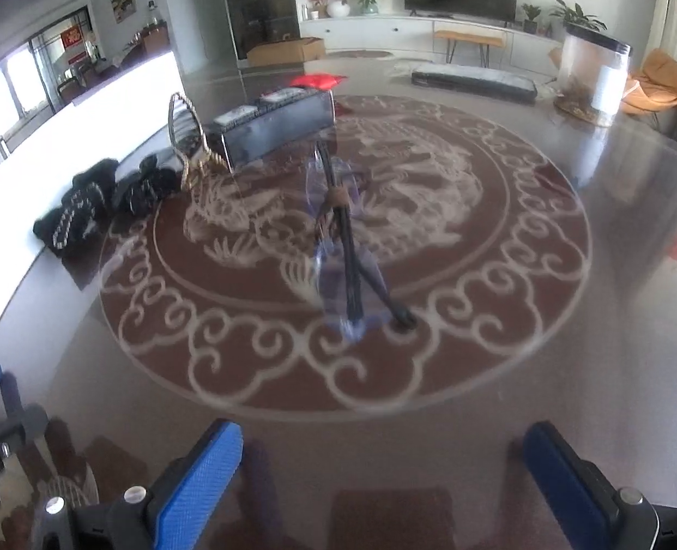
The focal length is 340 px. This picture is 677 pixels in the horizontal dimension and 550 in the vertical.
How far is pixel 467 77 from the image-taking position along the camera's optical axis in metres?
0.342

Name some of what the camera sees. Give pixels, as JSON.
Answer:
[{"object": "glasses", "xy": [342, 235]}]

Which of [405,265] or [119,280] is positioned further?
[119,280]

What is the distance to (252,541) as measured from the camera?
0.088 metres

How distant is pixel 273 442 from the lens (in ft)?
0.368

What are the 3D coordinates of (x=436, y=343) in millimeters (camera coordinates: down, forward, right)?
(27, 130, 40)

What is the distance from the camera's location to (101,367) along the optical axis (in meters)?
0.146

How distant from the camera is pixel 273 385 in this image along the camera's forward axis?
5.03 inches

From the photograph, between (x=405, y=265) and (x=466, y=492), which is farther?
(x=405, y=265)

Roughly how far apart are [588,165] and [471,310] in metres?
0.204

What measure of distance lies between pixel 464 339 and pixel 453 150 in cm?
16.3

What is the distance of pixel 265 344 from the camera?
0.463 ft

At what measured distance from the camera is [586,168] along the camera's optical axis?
0.212 metres

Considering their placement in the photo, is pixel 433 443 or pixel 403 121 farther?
pixel 403 121

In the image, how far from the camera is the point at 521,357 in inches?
4.71

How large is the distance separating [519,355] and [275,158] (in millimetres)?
218

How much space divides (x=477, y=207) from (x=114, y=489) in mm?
241

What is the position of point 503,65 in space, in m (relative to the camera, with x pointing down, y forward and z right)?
(-1.655, 1.964, 1.154)
